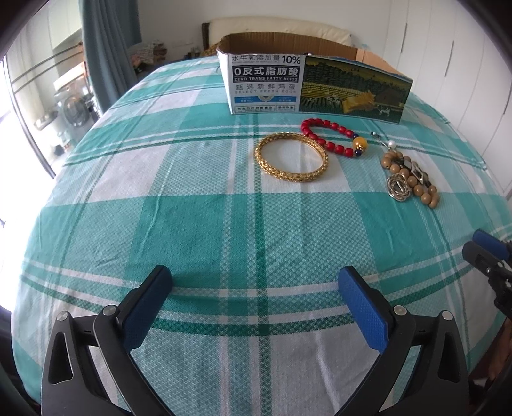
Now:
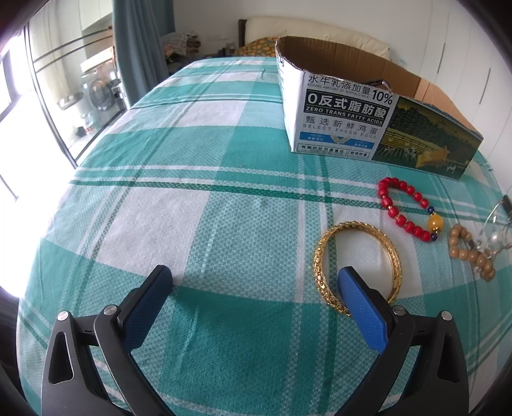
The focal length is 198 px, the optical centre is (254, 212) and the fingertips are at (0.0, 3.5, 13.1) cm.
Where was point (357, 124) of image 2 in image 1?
[277, 84]
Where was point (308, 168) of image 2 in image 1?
[242, 121]
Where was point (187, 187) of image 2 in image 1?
[155, 145]
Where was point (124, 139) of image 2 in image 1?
[106, 129]
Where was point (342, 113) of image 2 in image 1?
[262, 78]
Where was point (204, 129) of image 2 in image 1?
[168, 111]
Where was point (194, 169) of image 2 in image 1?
[160, 135]
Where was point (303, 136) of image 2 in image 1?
[236, 100]
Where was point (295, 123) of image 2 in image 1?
[229, 92]
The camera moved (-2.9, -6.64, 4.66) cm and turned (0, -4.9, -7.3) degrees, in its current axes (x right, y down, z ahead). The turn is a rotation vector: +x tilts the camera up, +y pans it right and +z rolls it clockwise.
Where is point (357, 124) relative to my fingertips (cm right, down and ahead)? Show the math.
Same point in image 1: (277, 84)
Lens distortion: too large to triangulate
Estimated depth ~ 14.3 cm
Right of the camera ~ 9.0 cm
Down from the camera ~ -7.6 cm
Offset = (right, down, depth) - fingertips = (9.0, -7.6, 14.3) - (0.0, 3.5, 13.1) = (9.0, -11.1, 1.2) cm
Between the fingers? no
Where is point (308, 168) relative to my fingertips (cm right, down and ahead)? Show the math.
Same point in image 1: (242, 121)
Lens distortion: too large to triangulate
Estimated depth ~ 16.5 cm
Right of the camera ~ 4.7 cm
Down from the camera ~ -3.8 cm
Offset = (right, down, depth) - fingertips = (4.7, -3.8, 16.5) - (0.0, 3.5, 13.1) = (4.7, -7.3, 3.4) cm
Between the fingers? no
